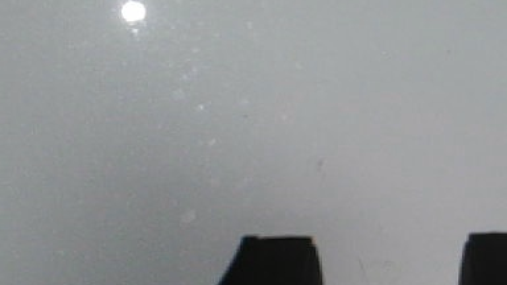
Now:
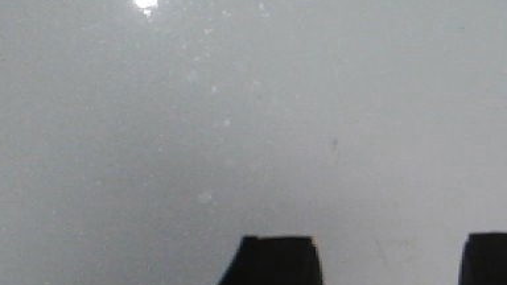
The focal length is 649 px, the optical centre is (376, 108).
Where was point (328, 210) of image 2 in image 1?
[312, 231]
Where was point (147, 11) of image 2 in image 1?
[135, 29]
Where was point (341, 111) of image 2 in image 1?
[327, 131]
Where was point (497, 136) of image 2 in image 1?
[482, 157]
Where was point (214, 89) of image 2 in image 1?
[200, 108]
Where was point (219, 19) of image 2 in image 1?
[207, 38]
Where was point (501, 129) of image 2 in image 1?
[486, 151]
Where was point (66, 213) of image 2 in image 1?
[49, 232]
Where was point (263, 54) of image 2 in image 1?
[250, 74]
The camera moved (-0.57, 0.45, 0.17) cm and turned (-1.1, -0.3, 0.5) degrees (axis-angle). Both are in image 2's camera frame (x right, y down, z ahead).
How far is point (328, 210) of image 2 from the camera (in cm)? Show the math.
Same point in image 1: (312, 231)
Lens distortion: small
Without the rotation = (312, 231) rotated by (1.1, 0.3, -0.5) degrees = (317, 219)
Parallax in x = 317 - 328 = -11 px
Pixels from centre = 317 - 376 = -59 px
Depth = (focal length · move right - pixels from centre · move ahead) / parallax = (649 · (-0.57) - (-59) · 0.17) / (-11) = (-369.93 - (-10.03)) / (-11) = -359.9 / (-11) = 32.7 cm
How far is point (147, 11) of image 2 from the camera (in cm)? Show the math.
Same point in image 1: (135, 29)
Lens distortion: small
Without the rotation = (135, 29) rotated by (1.1, 0.3, -0.5) degrees = (138, 19)
Parallax in x = 138 - 147 = -9 px, too small to triangulate
Depth by eye ≈ 35.4 cm
